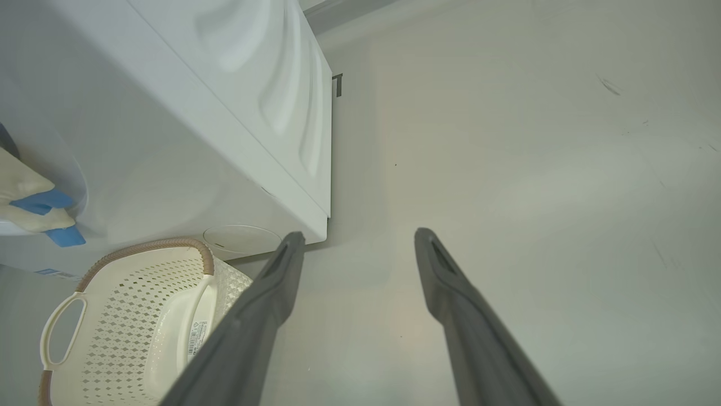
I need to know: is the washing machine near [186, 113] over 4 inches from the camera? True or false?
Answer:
true
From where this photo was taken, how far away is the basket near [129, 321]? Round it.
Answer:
17 inches
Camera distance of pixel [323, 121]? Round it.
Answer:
20 inches
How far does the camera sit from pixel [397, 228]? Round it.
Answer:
17 inches
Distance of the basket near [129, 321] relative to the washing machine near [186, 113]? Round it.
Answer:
16 inches
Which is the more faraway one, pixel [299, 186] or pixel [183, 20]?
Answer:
pixel [299, 186]
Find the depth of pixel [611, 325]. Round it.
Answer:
11 inches
